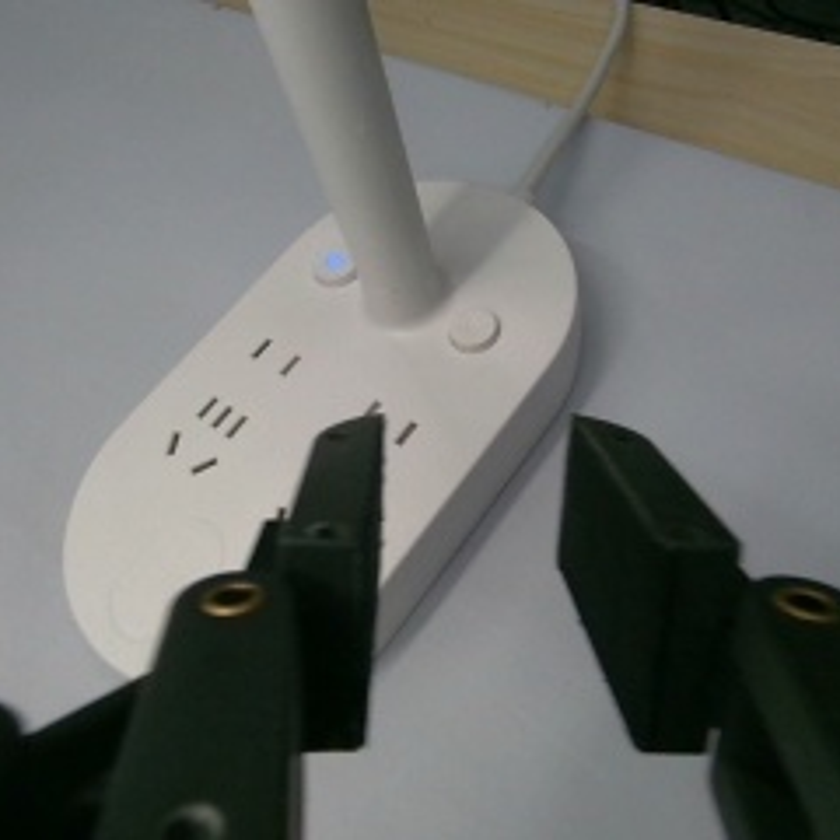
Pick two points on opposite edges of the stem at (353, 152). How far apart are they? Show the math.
Physical size ≈ 2.1 cm
Endpoints: (316, 167), (401, 134)
Size in pixels = √((401 − 316)² + (167 − 134)²) = 91 px
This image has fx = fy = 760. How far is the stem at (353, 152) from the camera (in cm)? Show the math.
Depth = focal length × physical size ÷ size in pixels = 760 × 2.1 ÷ 91 = 17.5 cm
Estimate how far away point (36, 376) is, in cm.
29.1
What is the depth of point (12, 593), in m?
0.24
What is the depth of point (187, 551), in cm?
20.2
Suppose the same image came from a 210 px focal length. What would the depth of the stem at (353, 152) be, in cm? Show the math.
Depth = focal length × physical size ÷ size in pixels = 210 × 2.1 ÷ 91 = 4.8 cm
